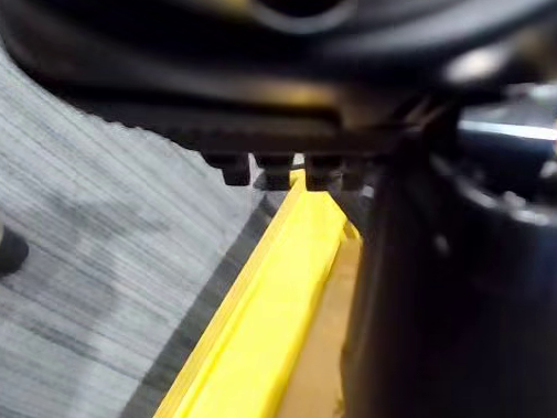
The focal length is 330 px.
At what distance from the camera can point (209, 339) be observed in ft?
1.96

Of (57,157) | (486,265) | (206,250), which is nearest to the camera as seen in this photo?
(486,265)

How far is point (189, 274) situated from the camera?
0.76m

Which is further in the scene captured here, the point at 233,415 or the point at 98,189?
the point at 98,189

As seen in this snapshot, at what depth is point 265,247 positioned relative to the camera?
65.8cm

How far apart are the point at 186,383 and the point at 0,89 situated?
57.1 cm

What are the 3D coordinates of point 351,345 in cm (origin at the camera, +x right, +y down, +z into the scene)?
(1.6, 2.9, 6.9)

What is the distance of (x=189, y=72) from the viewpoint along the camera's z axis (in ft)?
0.16

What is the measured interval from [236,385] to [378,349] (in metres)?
0.59

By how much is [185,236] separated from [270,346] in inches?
12.21

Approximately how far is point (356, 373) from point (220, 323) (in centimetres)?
57.5

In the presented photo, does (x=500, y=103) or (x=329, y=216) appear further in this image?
(x=329, y=216)

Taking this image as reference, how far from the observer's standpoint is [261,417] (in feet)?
1.97

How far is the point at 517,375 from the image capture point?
0.141 feet

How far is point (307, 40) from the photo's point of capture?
0.05 m

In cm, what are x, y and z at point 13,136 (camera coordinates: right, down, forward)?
(-43.7, -12.0, 58.2)

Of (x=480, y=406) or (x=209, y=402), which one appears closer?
(x=480, y=406)

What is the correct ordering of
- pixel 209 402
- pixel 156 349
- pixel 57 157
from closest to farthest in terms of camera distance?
pixel 209 402, pixel 57 157, pixel 156 349

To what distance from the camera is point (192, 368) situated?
57.1 cm

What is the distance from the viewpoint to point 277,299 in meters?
0.64

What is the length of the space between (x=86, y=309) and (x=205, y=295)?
0.24 meters

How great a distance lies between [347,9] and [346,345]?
0.06 m

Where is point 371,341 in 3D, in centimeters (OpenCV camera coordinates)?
(1.7, 2.5, 6.0)
